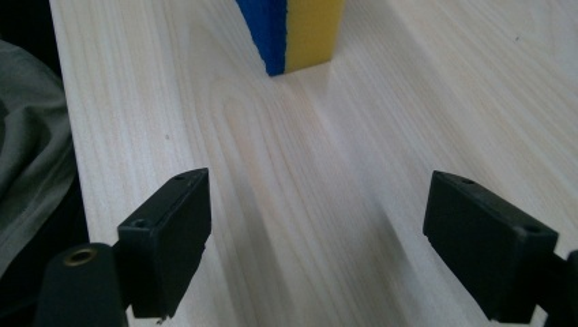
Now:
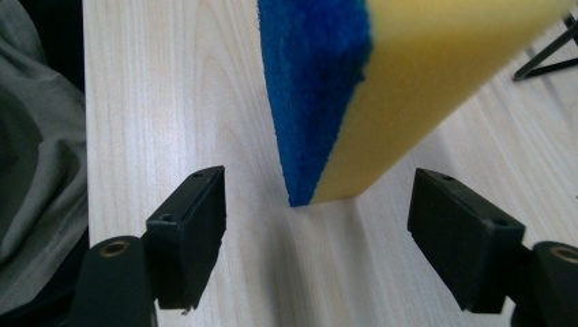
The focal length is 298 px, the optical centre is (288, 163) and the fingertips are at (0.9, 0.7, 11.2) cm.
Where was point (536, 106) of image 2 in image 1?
out of view
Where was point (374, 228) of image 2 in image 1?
[356, 96]
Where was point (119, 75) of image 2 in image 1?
out of view
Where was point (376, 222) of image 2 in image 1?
[356, 90]
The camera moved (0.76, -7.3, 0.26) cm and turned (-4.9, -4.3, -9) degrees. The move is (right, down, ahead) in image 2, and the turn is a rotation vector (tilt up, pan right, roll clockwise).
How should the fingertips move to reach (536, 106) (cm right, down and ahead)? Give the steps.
Same point in image 1: out of view, so can't triangulate
Estimated depth ≈ 15.1 cm
Right of the camera = (x − centre x) × depth ÷ focal length = (536 − 288) × 15.1 ÷ 298 = 12.6 cm
Down from the camera = (y − centre y) × depth ÷ focal length = (106 − 163) × 15.1 ÷ 298 = -2.9 cm
Offset = (right, down, depth) − fingertips = (12.6, -2.9, 15.1) − (0.9, 0.7, 11.2) = (11.7, -3.6, 3.9) cm
Between the fingers? no
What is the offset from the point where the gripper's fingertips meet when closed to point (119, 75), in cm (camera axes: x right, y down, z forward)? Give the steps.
Same point in image 1: out of view, so can't triangulate
Estimated depth ≈ 15.8 cm
Right of the camera = (x − centre x) × depth ÷ focal length = (119 − 288) × 15.8 ÷ 298 = -9.0 cm
Down from the camera = (y − centre y) × depth ÷ focal length = (75 − 163) × 15.8 ÷ 298 = -4.7 cm
Offset = (right, down, depth) − fingertips = (-9.0, -4.7, 15.8) − (0.9, 0.7, 11.2) = (-9.9, -5.4, 4.6) cm
Between the fingers? no
